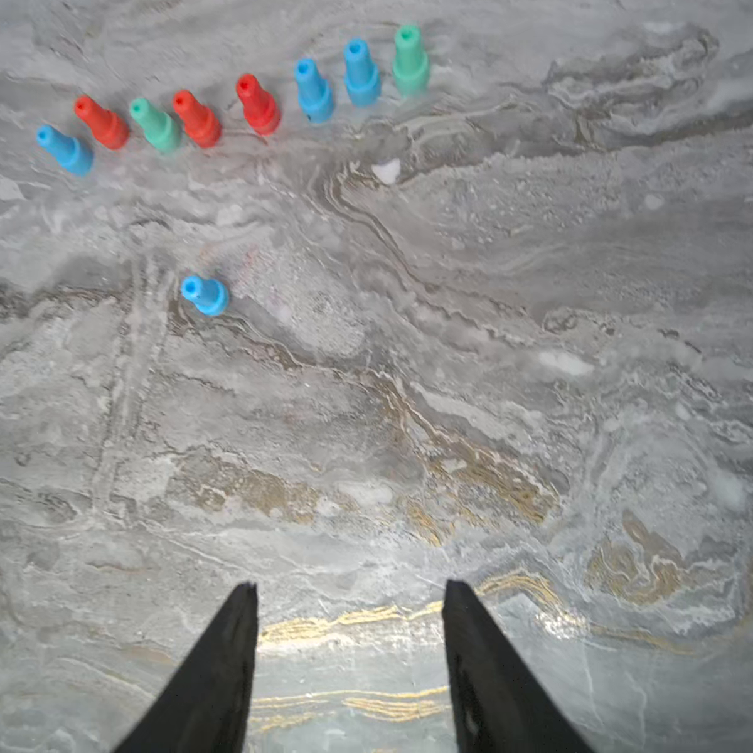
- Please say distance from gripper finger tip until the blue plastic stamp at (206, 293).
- 25.8 centimetres
